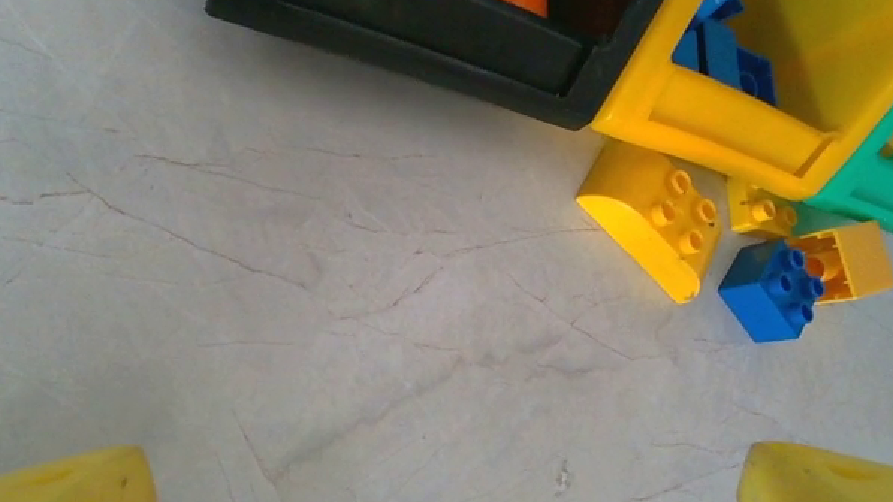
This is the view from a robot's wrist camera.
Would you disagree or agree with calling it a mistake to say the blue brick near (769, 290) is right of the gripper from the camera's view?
Disagree
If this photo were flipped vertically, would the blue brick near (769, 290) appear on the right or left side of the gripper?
Right
